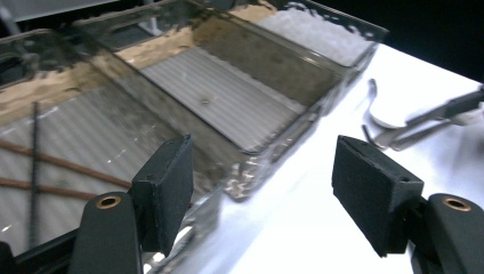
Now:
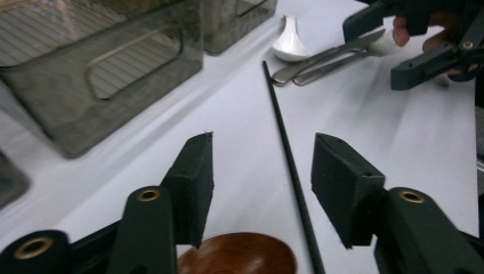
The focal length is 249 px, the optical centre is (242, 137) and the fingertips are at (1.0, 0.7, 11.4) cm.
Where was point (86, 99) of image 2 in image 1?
[267, 165]
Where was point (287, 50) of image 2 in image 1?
[382, 117]
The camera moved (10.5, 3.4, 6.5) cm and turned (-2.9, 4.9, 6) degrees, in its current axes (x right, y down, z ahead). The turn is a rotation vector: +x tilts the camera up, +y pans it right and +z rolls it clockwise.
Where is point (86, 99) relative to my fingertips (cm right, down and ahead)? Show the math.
In image 1: (267, 165)
Lens distortion: small
Without the rotation = (267, 165) rotated by (2.9, -4.9, -6) degrees = (248, 151)
Shift in x = 248 - 86 = 162 px
Pixels from centre = 248 - 242 = 6 px
Depth = (focal length * move right - pixels from centre * move ahead) / shift = (249 * 10.5 - 6 * 6.5) / 162 = (2614.5 - 39) / 162 = 2575.5 / 162 = 15.9 cm
Right of the camera = (x - centre x) * depth / focal length = (86 - 242) * 15.9 / 249 = -10.0 cm
Down from the camera = (y - centre y) * depth / focal length = (99 - 137) * 15.9 / 249 = -2.4 cm
Offset = (right, down, depth) - fingertips = (-10.0, -2.4, 15.9) - (1.0, 0.7, 11.4) = (-11.0, -3.1, 4.5) cm
Between the fingers? no
